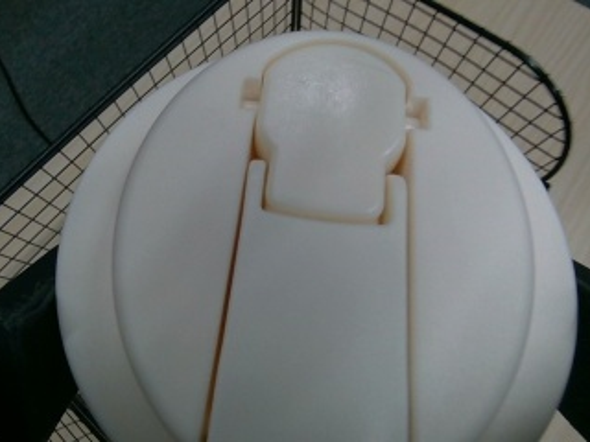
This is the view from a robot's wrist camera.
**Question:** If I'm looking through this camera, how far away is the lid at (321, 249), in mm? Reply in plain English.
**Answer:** Along the camera's viewing axis, the lid at (321, 249) is 58 millimetres out.

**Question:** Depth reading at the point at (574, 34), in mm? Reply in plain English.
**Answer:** The depth of the point at (574, 34) is 420 millimetres.

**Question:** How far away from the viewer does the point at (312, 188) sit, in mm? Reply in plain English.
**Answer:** Along the camera's viewing axis, the point at (312, 188) is 62 millimetres out.

